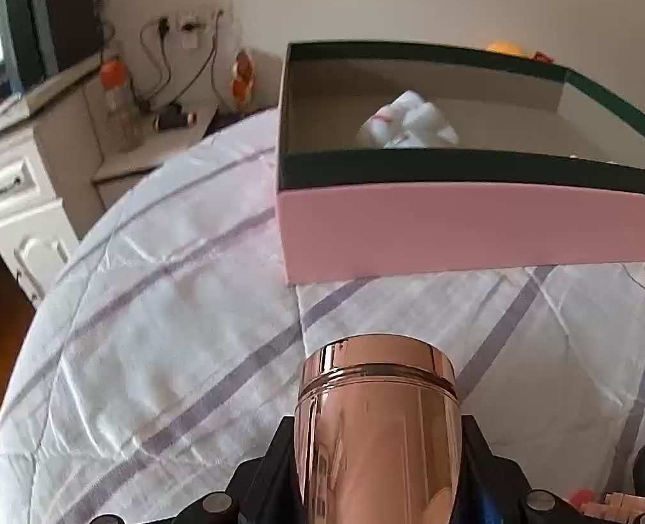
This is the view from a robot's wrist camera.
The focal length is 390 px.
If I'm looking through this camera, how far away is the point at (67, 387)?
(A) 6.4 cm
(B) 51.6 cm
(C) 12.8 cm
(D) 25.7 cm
(C) 12.8 cm

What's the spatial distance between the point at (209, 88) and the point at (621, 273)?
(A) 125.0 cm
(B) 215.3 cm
(A) 125.0 cm

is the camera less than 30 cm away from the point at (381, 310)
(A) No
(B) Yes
(B) Yes

